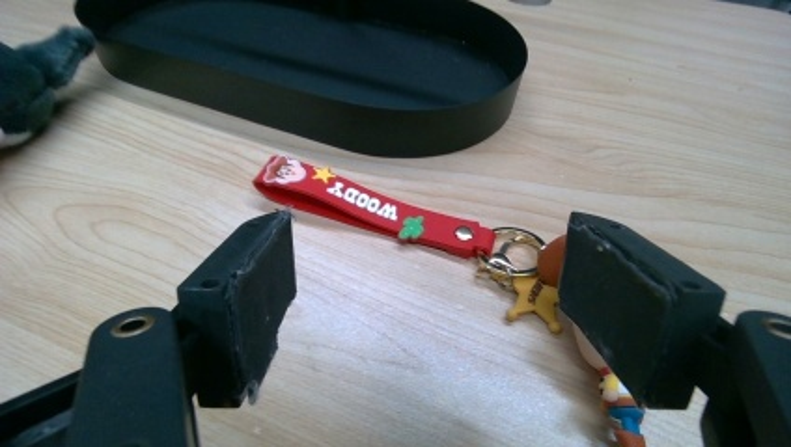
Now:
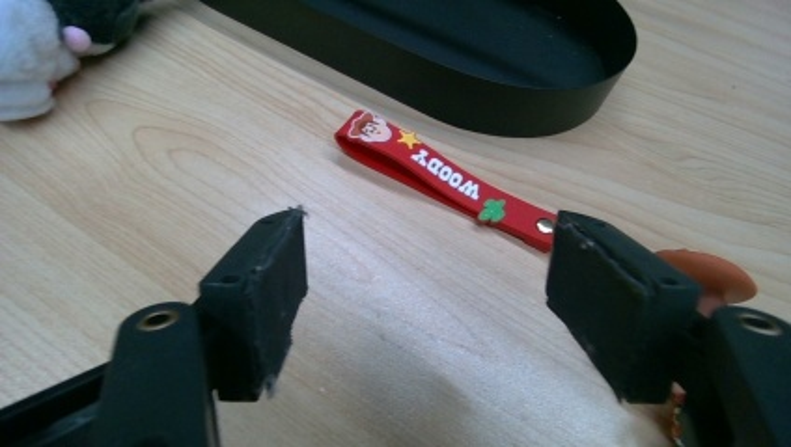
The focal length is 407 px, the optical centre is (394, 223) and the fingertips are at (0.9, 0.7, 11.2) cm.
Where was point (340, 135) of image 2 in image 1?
[258, 181]
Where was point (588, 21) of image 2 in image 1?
[487, 40]
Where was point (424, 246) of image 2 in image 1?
[349, 273]
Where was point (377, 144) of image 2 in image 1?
[293, 184]
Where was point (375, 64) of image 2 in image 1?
[287, 110]
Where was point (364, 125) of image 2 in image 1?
[279, 169]
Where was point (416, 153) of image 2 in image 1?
[332, 186]
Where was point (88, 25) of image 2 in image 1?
[1, 118]
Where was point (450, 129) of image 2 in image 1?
[367, 158]
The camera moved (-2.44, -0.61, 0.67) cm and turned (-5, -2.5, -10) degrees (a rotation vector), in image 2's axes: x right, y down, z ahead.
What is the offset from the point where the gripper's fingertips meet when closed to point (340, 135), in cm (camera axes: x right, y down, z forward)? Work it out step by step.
In image 1: (258, 181)
Lens distortion: small
Without the rotation = (258, 181) rotated by (5, 2.5, 10) degrees = (288, 124)
Disparity in x = 288 − 340 = -52 px
Pixels from centre = 288 − 394 = -106 px
Depth = (focal length × move right − pixels from centre × move ahead) ÷ disparity = (407 × (-2.44) − (-106) × 0.67) ÷ (-52) = (-993.08 − (-71.02)) ÷ (-52) = -922.06 ÷ (-52) = 17.7 cm
Right of the camera = (x − centre x) × depth ÷ focal length = (340 − 394) × 17.7 ÷ 407 = -2.3 cm
Down from the camera = (y − centre y) × depth ÷ focal length = (135 − 223) × 17.7 ÷ 407 = -3.8 cm
From the fingertips = (right, down, depth) − fingertips = (-2.3, -3.8, 17.7) − (0.9, 0.7, 11.2) = (-3.2, -4.5, 6.5) cm
Between the fingers? no
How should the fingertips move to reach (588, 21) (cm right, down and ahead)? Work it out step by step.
In image 1: (487, 40)
Lens distortion: small
Without the rotation = (487, 40) rotated by (5, 2.5, 10) degrees = (546, 15)
Disparity in x = 546 − 588 = -42 px
Pixels from centre = 546 − 394 = 152 px
Depth = (focal length × move right − pixels from centre × move ahead) ÷ disparity = (407 × (-2.44) − 152 × 0.67) ÷ (-42) = (-993.08 − 101.84) ÷ (-42) = -1094.92 ÷ (-42) = 26.1 cm
Right of the camera ≈ 12.6 cm
Down from the camera ≈ -13.1 cm
From the fingertips = (right, down, depth) − fingertips = (12.6, -13.1, 26.1) − (0.9, 0.7, 11.2) = (11.7, -13.8, 14.9) cm
Between the fingers? no
